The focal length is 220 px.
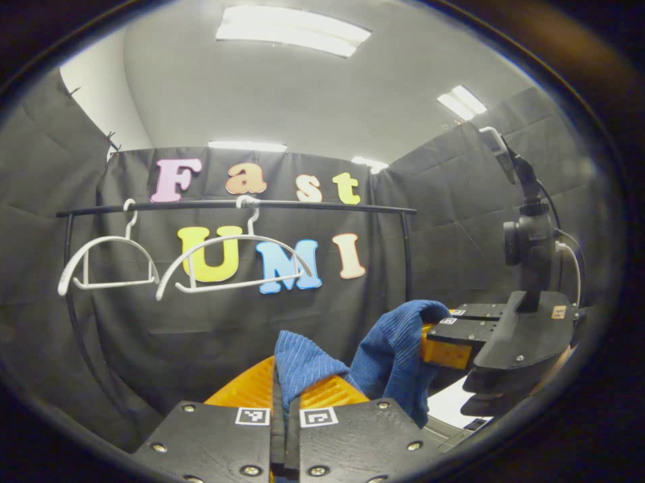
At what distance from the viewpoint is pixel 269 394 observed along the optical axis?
0.269 feet

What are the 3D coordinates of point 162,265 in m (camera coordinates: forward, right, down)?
(0.851, -0.793, 0.140)

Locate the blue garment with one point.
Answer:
[394, 345]

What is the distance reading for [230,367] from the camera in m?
0.839

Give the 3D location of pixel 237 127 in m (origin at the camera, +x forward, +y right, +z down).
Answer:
(2.448, -1.109, -1.837)

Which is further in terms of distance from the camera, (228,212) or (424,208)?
(424,208)

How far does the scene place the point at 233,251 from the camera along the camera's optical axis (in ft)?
3.520

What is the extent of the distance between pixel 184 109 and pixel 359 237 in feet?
9.146

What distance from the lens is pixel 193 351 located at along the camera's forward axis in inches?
30.57

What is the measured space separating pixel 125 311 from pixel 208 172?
1.057 metres

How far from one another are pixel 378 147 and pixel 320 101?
122.8 cm

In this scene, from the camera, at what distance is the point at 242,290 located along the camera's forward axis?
101.0 cm

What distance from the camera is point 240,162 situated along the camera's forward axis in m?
1.284

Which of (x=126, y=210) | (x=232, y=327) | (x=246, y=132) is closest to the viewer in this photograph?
(x=126, y=210)

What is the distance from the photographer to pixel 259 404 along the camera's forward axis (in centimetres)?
7.1

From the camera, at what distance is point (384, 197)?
1.325 meters

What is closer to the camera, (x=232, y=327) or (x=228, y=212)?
(x=232, y=327)

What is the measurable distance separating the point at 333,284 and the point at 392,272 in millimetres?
365
